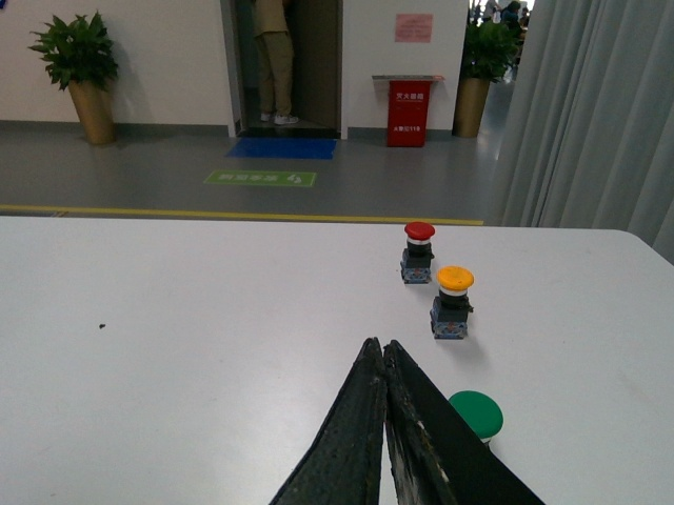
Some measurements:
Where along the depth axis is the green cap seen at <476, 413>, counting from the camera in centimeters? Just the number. 28.5
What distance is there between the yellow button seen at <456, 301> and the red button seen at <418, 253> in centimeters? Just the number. 11.3
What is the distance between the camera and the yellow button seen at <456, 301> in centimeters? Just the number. 42.6
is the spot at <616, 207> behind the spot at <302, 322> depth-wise yes
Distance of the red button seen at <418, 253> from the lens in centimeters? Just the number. 52.4
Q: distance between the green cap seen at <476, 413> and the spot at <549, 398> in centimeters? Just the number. 14.7
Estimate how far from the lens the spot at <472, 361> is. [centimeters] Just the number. 42.7
